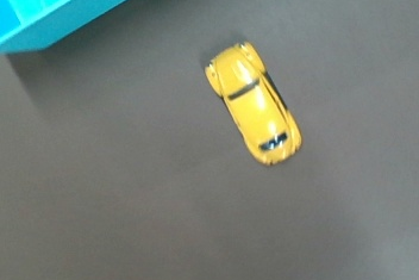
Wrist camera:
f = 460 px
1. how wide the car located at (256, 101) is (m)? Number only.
0.04
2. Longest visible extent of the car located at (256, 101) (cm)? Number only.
11
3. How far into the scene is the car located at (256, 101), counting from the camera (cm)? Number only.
38
